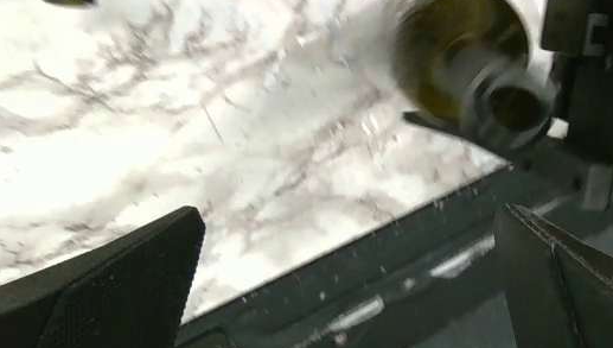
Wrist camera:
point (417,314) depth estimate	48.5cm
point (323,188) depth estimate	43.9cm
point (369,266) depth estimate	46.5cm
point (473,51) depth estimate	24.1cm
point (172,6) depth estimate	38.3cm
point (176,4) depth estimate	38.3cm
